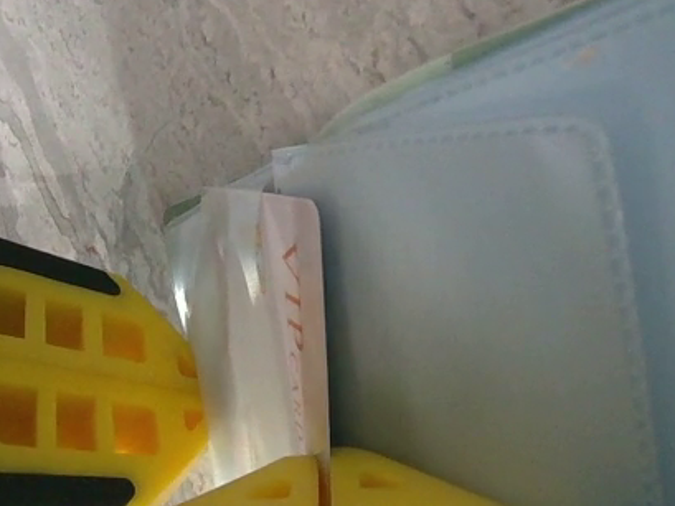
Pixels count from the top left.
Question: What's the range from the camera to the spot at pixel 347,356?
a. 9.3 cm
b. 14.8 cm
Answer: a.

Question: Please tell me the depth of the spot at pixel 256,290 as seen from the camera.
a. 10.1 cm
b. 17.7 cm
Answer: a.

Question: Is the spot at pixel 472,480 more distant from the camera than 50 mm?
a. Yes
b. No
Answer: a.

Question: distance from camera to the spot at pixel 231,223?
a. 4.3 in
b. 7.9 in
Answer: a.

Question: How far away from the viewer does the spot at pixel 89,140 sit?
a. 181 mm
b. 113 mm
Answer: a.

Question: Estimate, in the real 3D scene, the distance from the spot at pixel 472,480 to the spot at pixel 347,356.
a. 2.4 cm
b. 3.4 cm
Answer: a.

